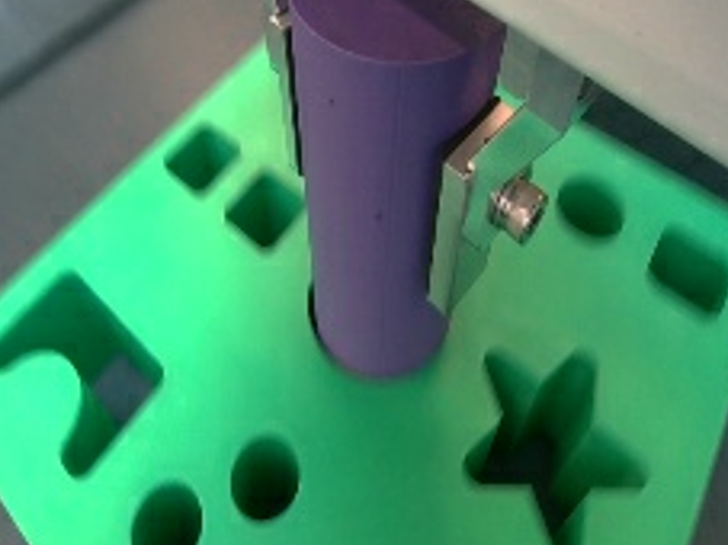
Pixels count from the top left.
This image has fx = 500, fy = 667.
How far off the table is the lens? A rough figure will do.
20 cm.

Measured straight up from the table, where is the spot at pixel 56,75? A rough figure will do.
0 cm.

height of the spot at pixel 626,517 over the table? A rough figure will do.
5 cm.

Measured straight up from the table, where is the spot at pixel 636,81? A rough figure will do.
16 cm.

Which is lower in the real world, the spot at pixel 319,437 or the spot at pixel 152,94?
The spot at pixel 152,94.

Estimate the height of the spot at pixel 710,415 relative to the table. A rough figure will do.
5 cm.

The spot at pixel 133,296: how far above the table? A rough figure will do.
5 cm.

